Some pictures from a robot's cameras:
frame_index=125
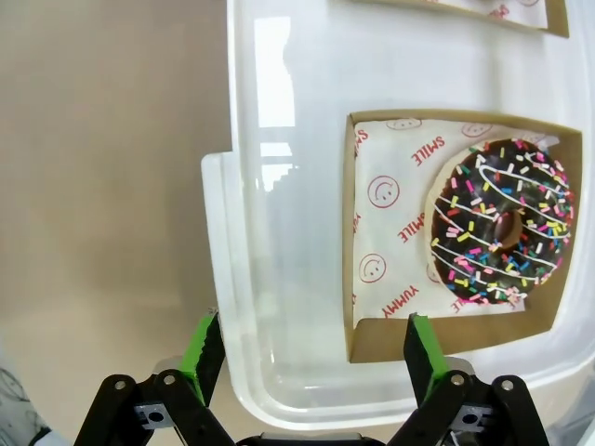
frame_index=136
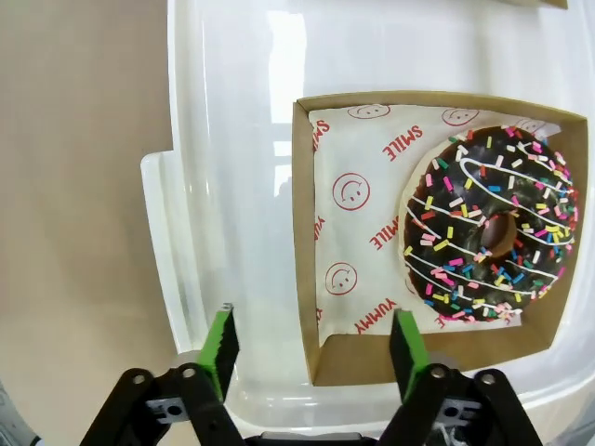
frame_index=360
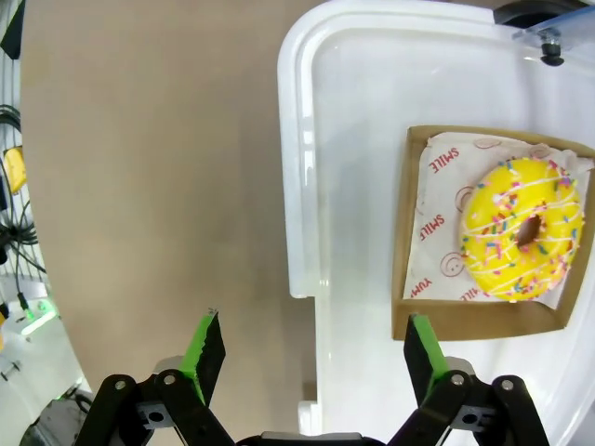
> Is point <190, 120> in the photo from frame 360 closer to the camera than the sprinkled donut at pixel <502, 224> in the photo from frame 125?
No
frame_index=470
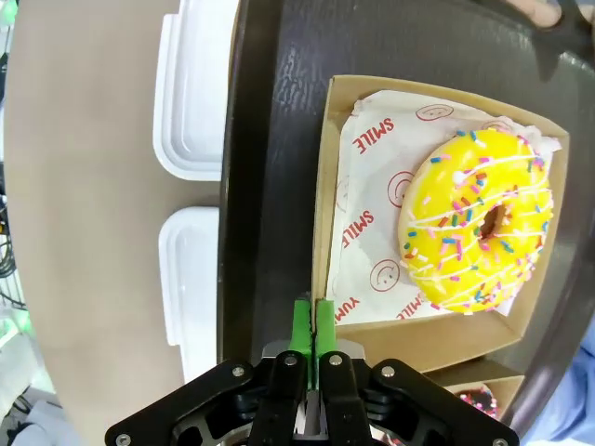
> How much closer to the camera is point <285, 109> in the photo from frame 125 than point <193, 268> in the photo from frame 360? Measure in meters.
0.081
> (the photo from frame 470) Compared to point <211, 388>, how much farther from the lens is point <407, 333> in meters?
0.089
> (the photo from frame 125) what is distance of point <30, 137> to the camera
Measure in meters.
0.184
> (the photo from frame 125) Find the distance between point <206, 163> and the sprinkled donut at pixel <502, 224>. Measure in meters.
0.158
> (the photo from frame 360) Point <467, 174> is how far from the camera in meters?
0.198
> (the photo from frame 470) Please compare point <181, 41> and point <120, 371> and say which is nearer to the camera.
point <181, 41>
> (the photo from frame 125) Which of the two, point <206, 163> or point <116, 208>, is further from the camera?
point <116, 208>
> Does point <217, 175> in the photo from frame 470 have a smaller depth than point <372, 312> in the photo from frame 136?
No
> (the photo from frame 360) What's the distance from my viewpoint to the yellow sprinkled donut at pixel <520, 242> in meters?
0.187
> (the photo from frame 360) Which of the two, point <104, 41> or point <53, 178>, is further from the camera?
point <53, 178>
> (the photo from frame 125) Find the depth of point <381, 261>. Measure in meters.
0.198
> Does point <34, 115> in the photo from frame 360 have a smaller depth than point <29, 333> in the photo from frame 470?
Yes
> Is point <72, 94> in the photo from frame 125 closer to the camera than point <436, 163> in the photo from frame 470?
No
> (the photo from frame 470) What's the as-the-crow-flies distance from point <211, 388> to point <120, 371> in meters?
0.469
